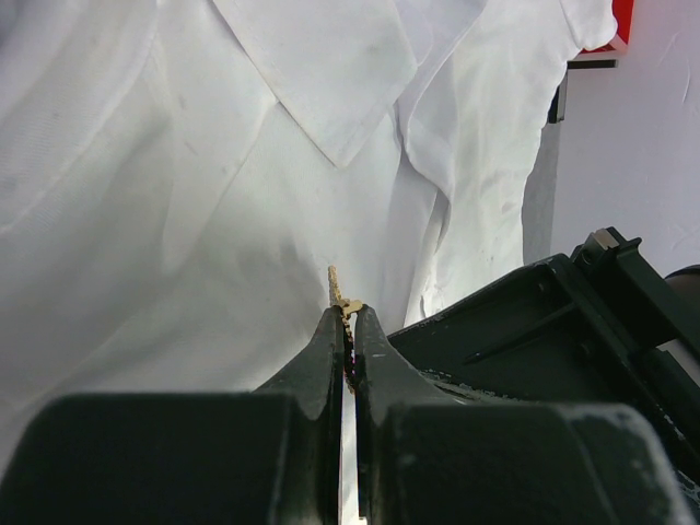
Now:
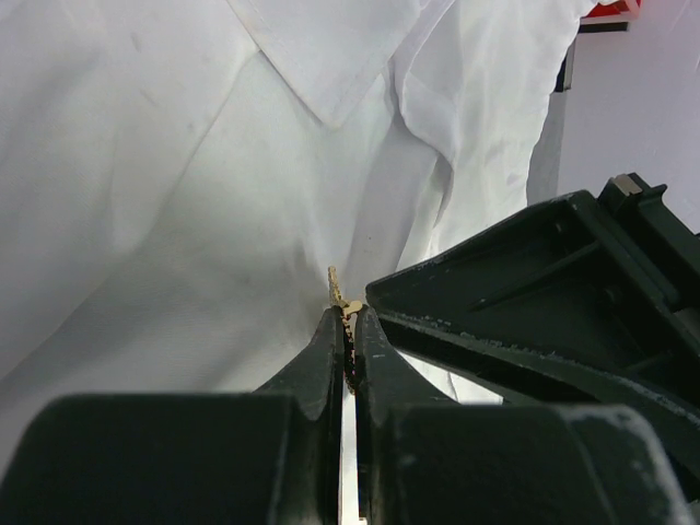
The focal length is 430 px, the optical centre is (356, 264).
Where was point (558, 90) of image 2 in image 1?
[551, 121]
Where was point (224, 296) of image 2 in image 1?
[246, 310]
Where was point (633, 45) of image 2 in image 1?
[622, 81]
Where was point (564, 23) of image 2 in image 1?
[553, 65]
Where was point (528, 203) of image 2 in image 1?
[524, 230]
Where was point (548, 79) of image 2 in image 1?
[539, 115]
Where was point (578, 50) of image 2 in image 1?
[569, 85]
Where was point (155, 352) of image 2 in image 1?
[190, 356]
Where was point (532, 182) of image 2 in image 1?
[527, 208]
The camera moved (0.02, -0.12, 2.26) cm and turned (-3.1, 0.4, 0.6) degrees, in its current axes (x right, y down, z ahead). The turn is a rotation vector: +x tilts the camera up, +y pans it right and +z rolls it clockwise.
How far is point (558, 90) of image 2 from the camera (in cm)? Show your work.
Match in image 1: (551, 121)
Lens distortion: small
Corrected for the turn = (551, 121) rotated by (3.1, -0.4, -0.6) degrees = (550, 93)
Parallax in x = 550 - 558 = -8 px, too small to triangulate
Depth ~ 57.4 cm
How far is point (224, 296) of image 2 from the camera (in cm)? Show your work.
Match in image 1: (246, 310)
Lens distortion: small
Corrected for the turn = (246, 310) rotated by (3.1, -0.4, -0.6) degrees = (244, 288)
Parallax in x = 244 - 224 = 20 px
Pixels from centre = 244 - 356 = -112 px
Depth = (focal length * move right - pixels from centre * move ahead) / parallax = (430 * 0.02 - (-112) * 2.26) / 20 = (8.6 - (-253.12)) / 20 = 261.72 / 20 = 13.1 cm
